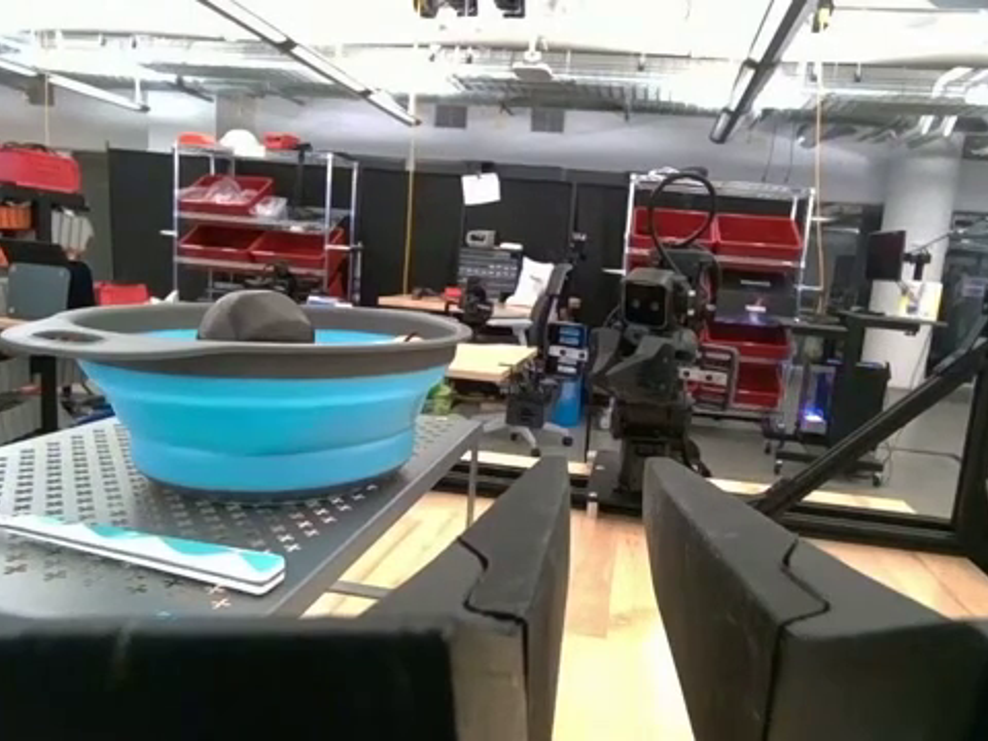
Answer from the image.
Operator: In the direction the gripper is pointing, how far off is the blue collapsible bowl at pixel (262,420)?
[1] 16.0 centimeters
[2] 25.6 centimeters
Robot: [1] 16.0 centimeters
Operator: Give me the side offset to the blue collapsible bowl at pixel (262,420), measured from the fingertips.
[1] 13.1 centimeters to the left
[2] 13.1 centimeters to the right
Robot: [1] 13.1 centimeters to the left
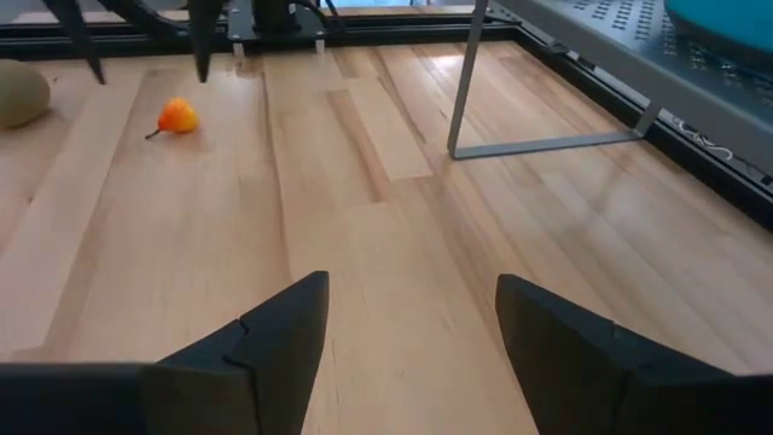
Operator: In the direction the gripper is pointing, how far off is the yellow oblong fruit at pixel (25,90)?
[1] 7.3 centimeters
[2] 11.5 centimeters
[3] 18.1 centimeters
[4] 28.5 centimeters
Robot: [4] 28.5 centimeters
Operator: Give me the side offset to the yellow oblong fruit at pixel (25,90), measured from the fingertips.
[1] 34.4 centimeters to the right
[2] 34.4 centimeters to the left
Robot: [2] 34.4 centimeters to the left
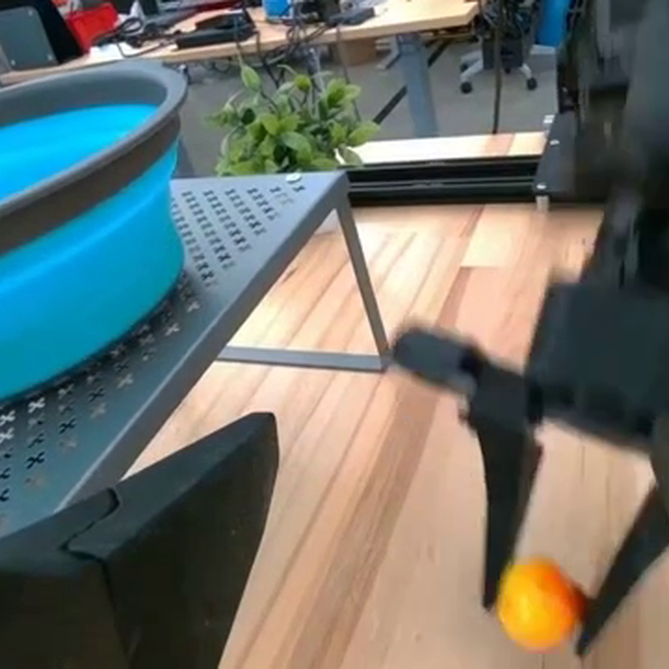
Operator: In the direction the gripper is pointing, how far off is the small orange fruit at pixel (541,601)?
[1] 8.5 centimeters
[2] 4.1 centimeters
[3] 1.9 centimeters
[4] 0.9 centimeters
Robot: [1] 8.5 centimeters
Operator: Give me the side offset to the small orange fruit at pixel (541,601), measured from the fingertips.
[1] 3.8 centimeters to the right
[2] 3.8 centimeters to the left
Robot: [1] 3.8 centimeters to the right
